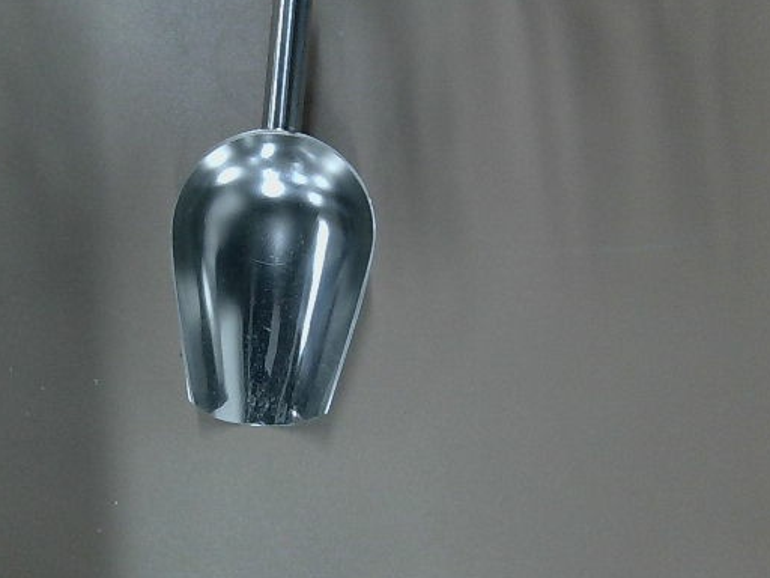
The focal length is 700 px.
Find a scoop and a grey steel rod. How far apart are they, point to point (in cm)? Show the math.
Scoop: at (272, 212), depth ≈ 32.6 cm
Grey steel rod: at (292, 85), depth ≈ 32.5 cm
Gap across the image ≈ 6.0 cm
Depth gap = 32.6 − 32.5 = 0.1 cm
Total distance = √(gap across the image² + depth gap²) = √(6.0² + 0.1²) = 6.0 cm
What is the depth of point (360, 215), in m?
0.33
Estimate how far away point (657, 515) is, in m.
0.38
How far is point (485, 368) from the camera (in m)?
0.37
